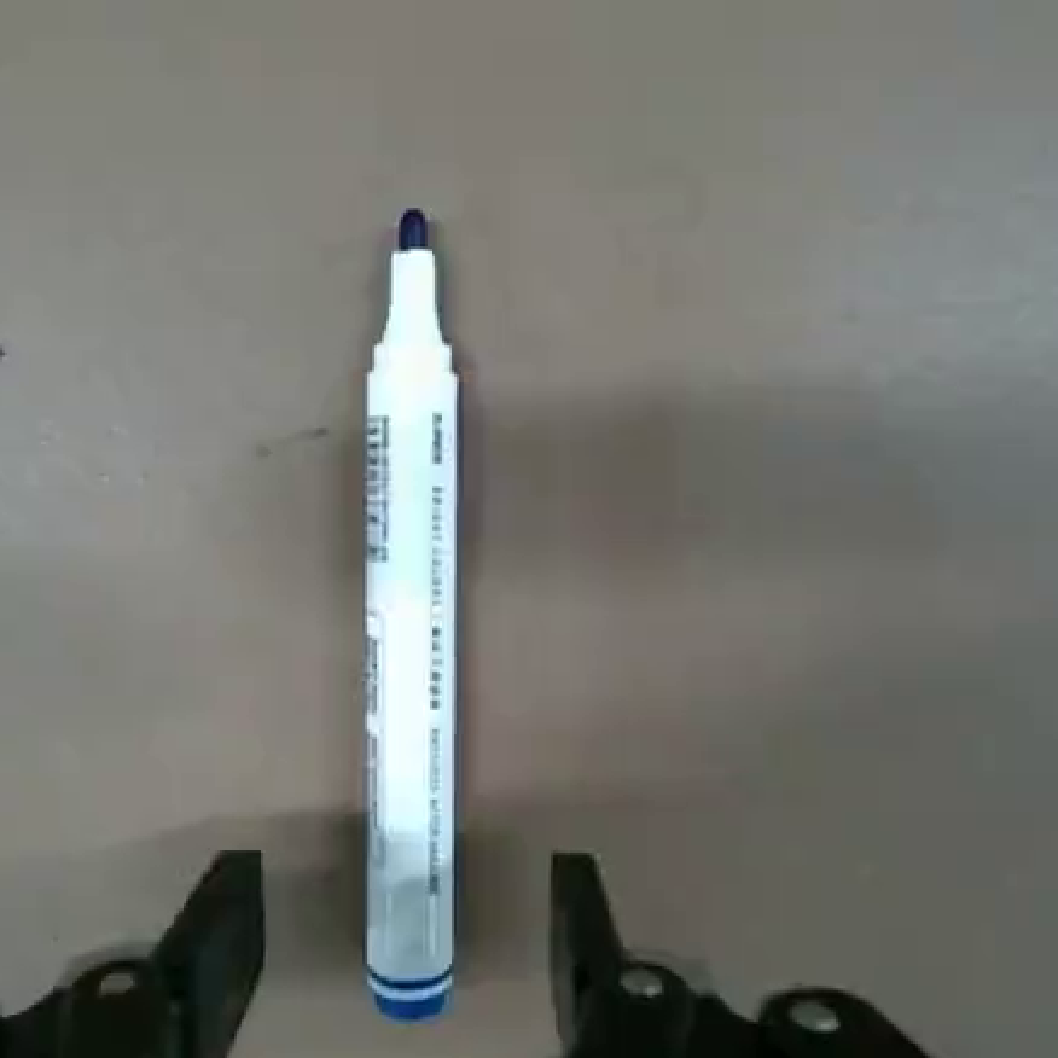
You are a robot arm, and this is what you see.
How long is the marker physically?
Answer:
0.138 metres
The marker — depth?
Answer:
0.154 metres
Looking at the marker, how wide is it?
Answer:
0.015 metres
